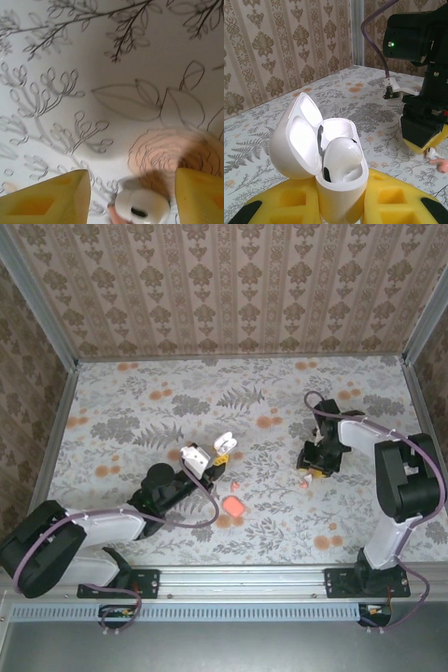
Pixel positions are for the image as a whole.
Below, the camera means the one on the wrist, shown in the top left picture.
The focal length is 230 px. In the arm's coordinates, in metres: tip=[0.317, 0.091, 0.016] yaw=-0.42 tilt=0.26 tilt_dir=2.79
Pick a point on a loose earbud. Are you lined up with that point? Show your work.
Loose earbud: at (143, 206)
Spot straight below the gripper: (135, 169)
Offset right in the image ~ 0.004 m
Offset up in the image ~ -0.014 m
Image right, in the arm's axes = (cos(yaw), sin(yaw)) = (cos(-0.42), sin(-0.42)) = (0.913, -0.408)
Image up, in the arm's axes = (-sin(yaw), cos(yaw)) = (0.408, 0.913)
Move = offset right * image right + offset up * image up = 0.004 * (0.913, -0.408) + (-0.014) * (0.408, 0.913) = (-0.002, -0.014) m
Target = tip + move = (0.317, 0.091) + (-0.002, -0.014) = (0.315, 0.077) m
Length of the move = sqrt((-0.002)**2 + (-0.014)**2) = 0.014 m
Lined up (within 0.02 m)? 0.014 < 0.02, so yes
